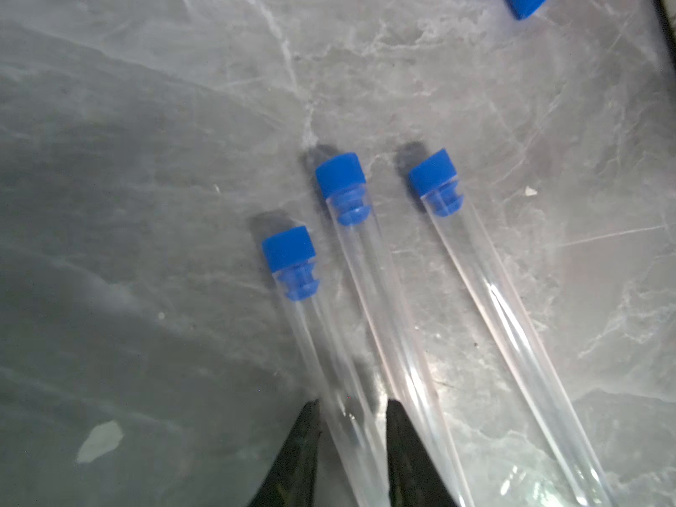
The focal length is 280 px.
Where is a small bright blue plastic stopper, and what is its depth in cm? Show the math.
Position in the image: (434, 176)
Edges: (424, 160), (455, 211)
Span in the image = sqrt((455 - 424)**2 + (211 - 160)**2) = 60 px
Real span ~ 2.0 cm
Depth = focal length * real span / span in the image = 280 * 2.0 / 60 = 9.3 cm
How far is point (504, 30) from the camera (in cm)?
12.3
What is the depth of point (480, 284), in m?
0.116
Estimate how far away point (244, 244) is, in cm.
9.7
